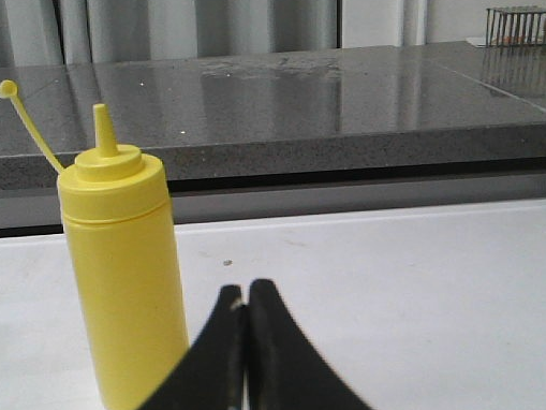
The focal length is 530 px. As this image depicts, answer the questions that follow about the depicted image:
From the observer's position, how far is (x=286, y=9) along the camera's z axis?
1169 millimetres

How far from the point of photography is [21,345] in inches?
16.64

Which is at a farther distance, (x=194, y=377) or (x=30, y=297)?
(x=30, y=297)

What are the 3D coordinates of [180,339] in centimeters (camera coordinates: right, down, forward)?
(-5.8, 8.4, 33.5)

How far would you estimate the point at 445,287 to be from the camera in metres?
0.477

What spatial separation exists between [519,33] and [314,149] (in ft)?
2.509

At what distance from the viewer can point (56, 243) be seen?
57.7 centimetres

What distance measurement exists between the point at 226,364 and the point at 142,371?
27.4 centimetres

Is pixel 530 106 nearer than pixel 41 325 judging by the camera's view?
No

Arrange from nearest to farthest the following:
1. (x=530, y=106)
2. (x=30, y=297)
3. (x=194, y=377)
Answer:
(x=194, y=377)
(x=30, y=297)
(x=530, y=106)

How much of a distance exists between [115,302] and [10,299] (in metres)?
0.229

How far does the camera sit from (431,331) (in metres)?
0.423

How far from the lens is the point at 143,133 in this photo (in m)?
0.613

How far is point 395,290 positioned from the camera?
47.4 cm

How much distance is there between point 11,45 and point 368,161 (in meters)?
0.920

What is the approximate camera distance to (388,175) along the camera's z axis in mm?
621

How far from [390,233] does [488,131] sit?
154 millimetres

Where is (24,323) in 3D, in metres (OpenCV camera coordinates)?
(-0.211, 0.100, 0.448)

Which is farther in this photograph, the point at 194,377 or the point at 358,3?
the point at 358,3

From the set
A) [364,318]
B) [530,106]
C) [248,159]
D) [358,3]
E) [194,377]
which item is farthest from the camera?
[358,3]

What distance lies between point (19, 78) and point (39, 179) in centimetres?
50.5

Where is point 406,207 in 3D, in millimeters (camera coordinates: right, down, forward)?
(155, 3, 627)

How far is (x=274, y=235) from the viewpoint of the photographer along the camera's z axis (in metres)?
0.571
